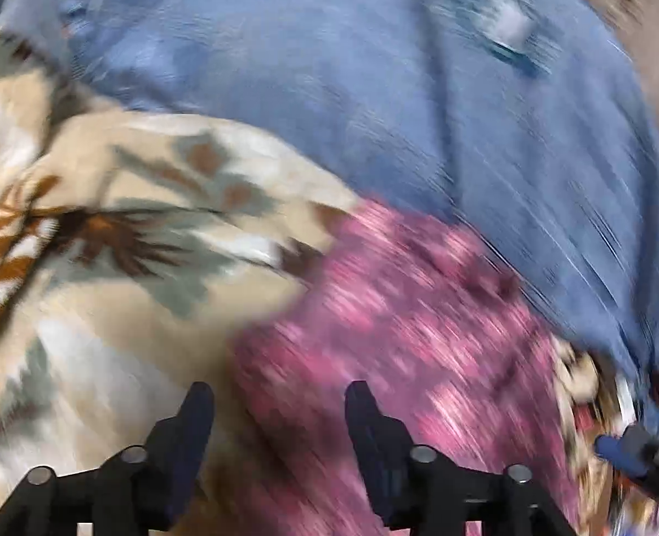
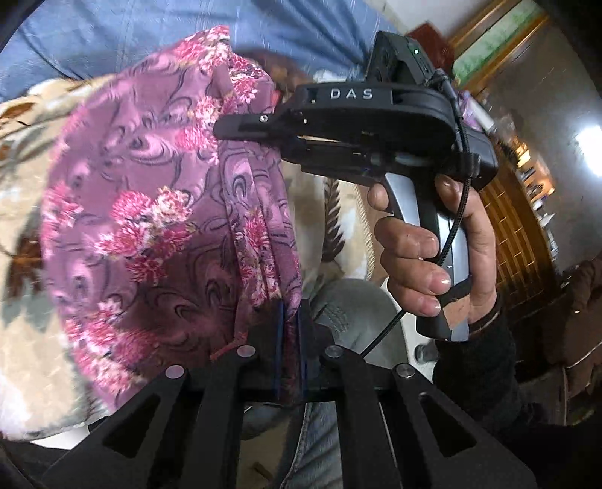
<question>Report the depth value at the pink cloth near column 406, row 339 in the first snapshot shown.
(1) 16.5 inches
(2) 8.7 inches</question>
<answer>2</answer>
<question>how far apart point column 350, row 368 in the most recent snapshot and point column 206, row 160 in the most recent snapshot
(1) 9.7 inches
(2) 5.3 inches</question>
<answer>2</answer>
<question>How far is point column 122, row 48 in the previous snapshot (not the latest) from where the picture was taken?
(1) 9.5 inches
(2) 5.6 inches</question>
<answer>1</answer>
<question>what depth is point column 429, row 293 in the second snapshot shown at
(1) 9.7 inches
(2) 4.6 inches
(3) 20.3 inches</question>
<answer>2</answer>
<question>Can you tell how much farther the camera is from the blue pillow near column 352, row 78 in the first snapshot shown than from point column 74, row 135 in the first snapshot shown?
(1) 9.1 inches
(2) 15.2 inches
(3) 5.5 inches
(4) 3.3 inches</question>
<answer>3</answer>
